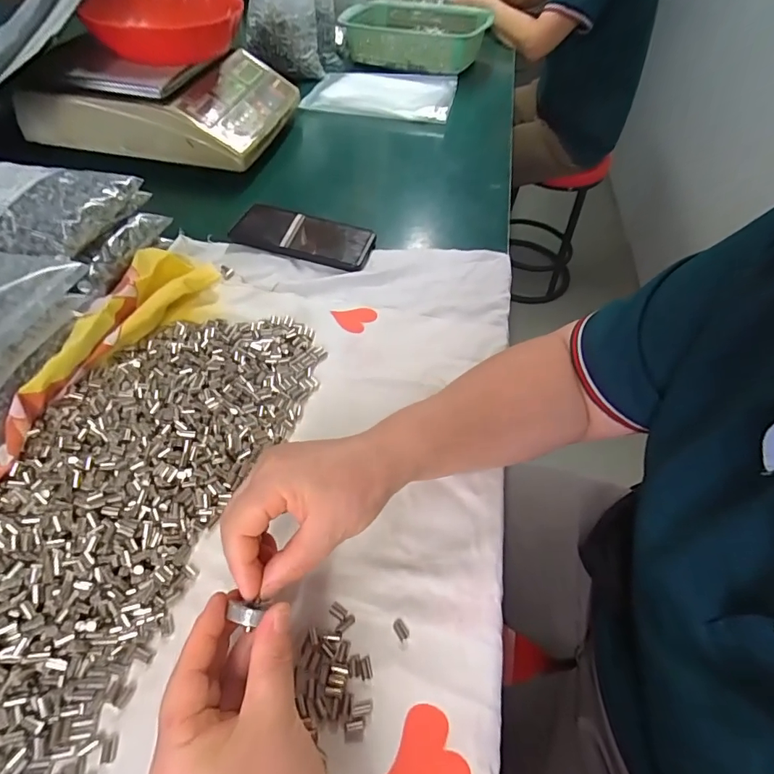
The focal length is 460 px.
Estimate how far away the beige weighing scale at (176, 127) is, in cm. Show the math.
Edges: (24, 138), (300, 95)
True size ≈ 41.1 cm
Size in pixels = √((300 − 24)² + (138 − 95)²) = 279 px
Distance from the camera = focal length × true size / size in pixels = 460 × 41.1 / 279 = 67.8 cm
